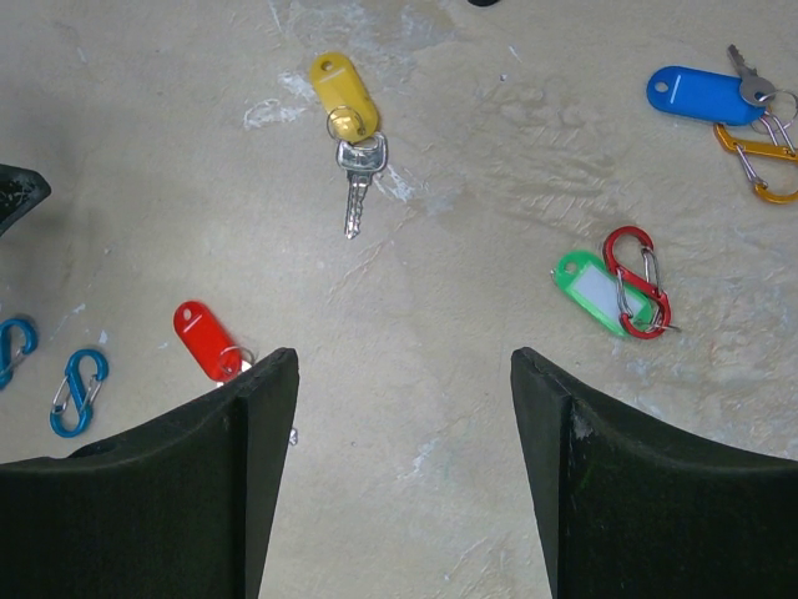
Of the red-tagged key at (x=197, y=327) and the red clip at (x=661, y=323), which is closer to the fingertips on the gripper?
The red clip.
The green tag at (x=582, y=277) vs. the blue-tagged key at (x=680, y=90): which is farther from the gripper fingertips?
The blue-tagged key.
